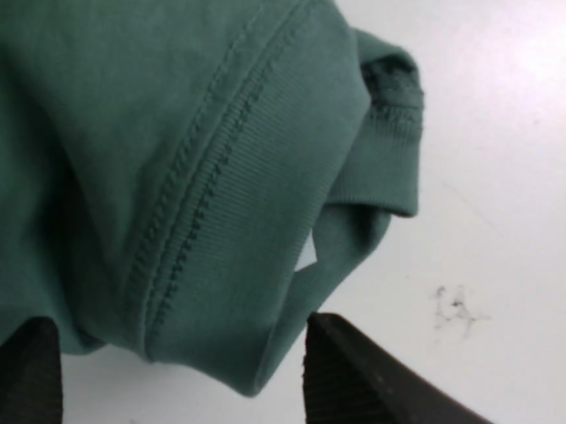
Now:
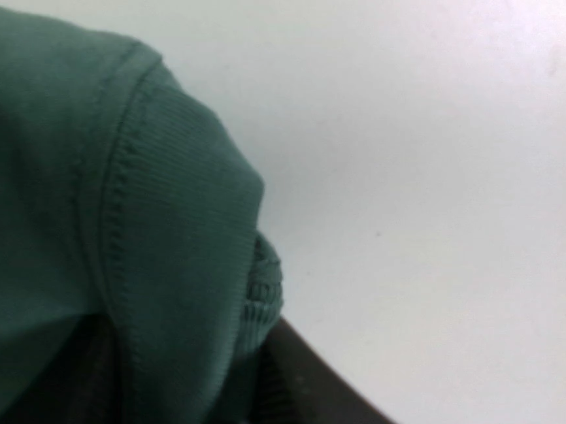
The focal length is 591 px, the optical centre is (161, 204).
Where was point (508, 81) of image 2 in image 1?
out of view
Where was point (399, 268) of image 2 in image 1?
[540, 161]
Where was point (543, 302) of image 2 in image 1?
out of view
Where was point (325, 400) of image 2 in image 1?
on the gripper
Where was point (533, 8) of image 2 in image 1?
out of view
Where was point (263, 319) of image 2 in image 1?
on the gripper
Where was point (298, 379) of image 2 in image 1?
on the gripper
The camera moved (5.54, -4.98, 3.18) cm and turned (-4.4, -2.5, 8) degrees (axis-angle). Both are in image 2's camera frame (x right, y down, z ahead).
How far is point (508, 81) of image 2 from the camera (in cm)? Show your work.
In image 1: out of view, so can't triangulate
Depth by eye ≈ 10.9 cm
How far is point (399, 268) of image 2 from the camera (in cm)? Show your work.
In image 1: (540, 161)
Lens distortion: small
Corrected for the turn = (540, 161) rotated by (4.4, 2.5, -8) degrees = (569, 57)
Disparity in y = 57 − 268 = -211 px
Pixels from centre = 57 − 204 = -147 px
Depth = (focal length × move down − pixels from centre × move ahead) / disparity = (591 × (-4.98) − (-147) × 3.18) / (-211) = (-2943.18 − (-467.46)) / (-211) = -2475.72 / (-211) = 11.7 cm
